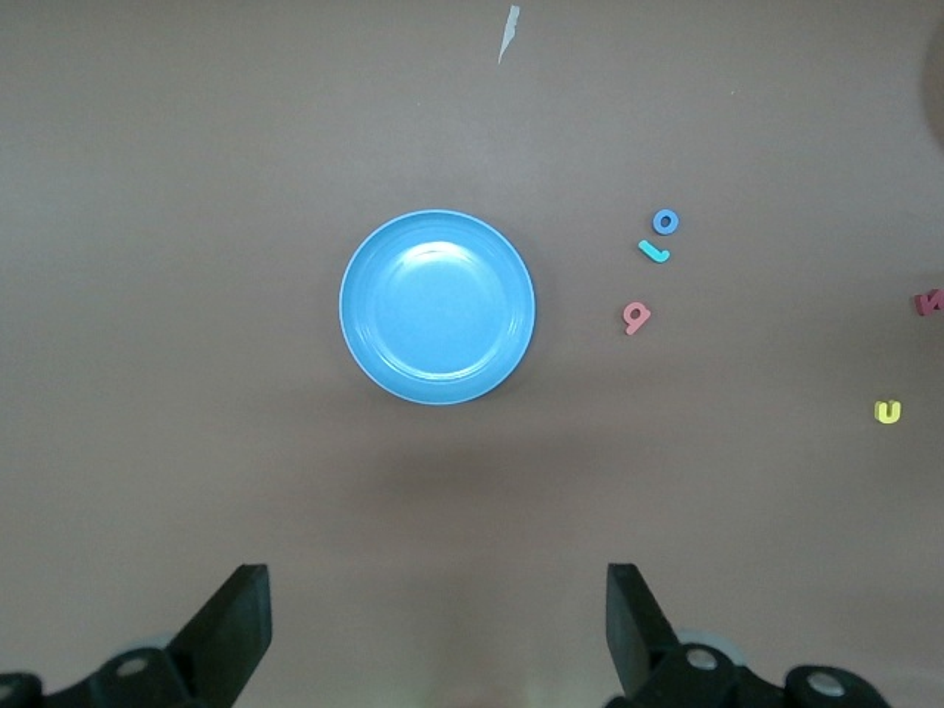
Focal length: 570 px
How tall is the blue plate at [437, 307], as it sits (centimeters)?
1.9 cm
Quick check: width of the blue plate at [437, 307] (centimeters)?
19.7 cm
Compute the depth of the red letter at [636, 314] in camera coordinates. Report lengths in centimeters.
60.0 cm
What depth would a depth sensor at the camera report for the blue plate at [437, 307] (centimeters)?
59.7 cm
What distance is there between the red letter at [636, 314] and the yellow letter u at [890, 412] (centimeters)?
30.3 cm
